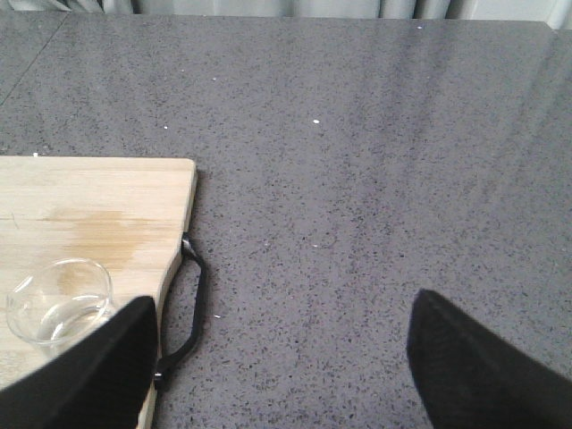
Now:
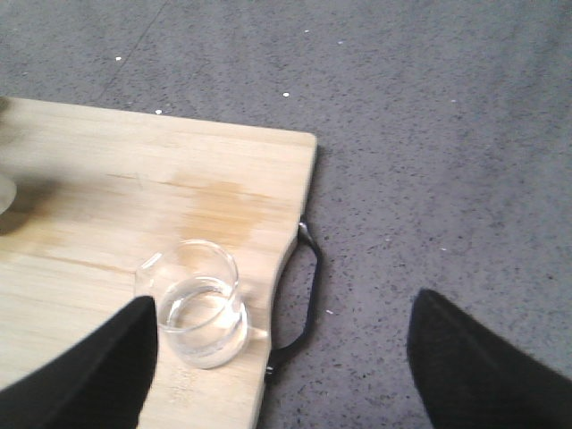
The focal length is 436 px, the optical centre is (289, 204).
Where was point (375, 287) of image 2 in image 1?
[257, 286]
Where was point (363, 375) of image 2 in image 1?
[249, 366]
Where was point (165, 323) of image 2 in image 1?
[48, 346]
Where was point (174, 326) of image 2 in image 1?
[57, 349]
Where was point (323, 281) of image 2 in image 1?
[209, 290]
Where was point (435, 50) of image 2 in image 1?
[298, 80]
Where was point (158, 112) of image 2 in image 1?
[35, 154]
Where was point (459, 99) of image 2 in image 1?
[321, 120]
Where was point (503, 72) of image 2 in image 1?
[356, 95]
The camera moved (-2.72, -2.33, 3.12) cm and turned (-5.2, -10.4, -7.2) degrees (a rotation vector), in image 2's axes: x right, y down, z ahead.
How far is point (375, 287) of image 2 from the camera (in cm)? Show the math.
In image 1: (257, 286)
Lens distortion: small
With the camera's turn undone = (257, 286) rotated by (5.2, 10.4, 7.2) degrees = (329, 246)
Shift in x = 329 - 375 = -46 px
Pixels from centre = 329 - 289 = 40 px
Depth = (focal length * move right - pixels from centre * move ahead) / shift = (436 * (-2.72) - 40 * 3.12) / (-46) = (-1185.92 - 124.8) / (-46) = -1310.72 / (-46) = 28.5 cm
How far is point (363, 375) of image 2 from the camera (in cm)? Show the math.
In image 1: (249, 366)
Lens distortion: small
With the camera's turn undone = (249, 366) rotated by (5.2, 10.4, 7.2) degrees = (311, 321)
Shift in y = 321 - 375 = -54 px
Pixels from centre = 321 - 204 = 117 px
Depth = (focal length * move down - pixels from centre * move ahead) / shift = (436 * (-2.33) - 117 * 3.12) / (-54) = (-1015.88 - 365.04) / (-54) = -1380.92 / (-54) = 25.6 cm
